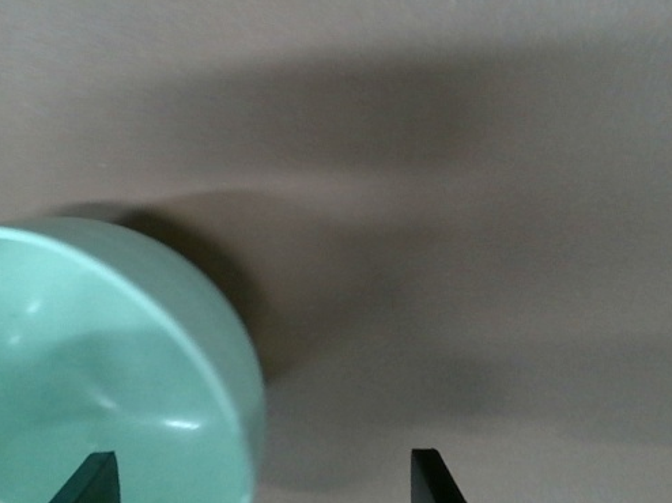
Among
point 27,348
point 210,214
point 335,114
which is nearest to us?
point 335,114

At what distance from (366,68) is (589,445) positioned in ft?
0.477

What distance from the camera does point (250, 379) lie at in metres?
0.156

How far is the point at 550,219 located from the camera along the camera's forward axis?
15.7 centimetres

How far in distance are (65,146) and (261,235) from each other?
3.16 inches

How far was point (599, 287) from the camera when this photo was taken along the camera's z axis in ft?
0.529

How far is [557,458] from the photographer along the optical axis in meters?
0.188

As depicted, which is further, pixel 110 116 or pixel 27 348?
pixel 27 348

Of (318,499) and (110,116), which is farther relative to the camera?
(318,499)

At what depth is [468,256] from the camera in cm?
16.7

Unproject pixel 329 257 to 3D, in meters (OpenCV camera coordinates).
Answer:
(-0.002, 0.002, 0.179)

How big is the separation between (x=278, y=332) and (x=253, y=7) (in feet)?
0.361

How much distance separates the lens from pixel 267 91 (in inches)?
6.38

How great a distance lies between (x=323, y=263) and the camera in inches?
7.10

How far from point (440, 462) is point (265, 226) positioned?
92 mm

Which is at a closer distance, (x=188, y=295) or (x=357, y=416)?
(x=188, y=295)

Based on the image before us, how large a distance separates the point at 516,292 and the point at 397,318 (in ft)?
0.128

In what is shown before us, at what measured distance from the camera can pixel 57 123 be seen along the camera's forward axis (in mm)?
184

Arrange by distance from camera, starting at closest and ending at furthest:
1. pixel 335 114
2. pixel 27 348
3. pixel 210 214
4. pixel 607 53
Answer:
1. pixel 607 53
2. pixel 335 114
3. pixel 210 214
4. pixel 27 348

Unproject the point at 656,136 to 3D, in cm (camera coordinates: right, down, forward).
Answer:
(8.3, -3.0, 14.3)

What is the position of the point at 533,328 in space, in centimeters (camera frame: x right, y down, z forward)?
(6.3, 2.5, 17.1)

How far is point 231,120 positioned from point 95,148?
0.055 m

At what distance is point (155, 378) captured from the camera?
8.39 inches
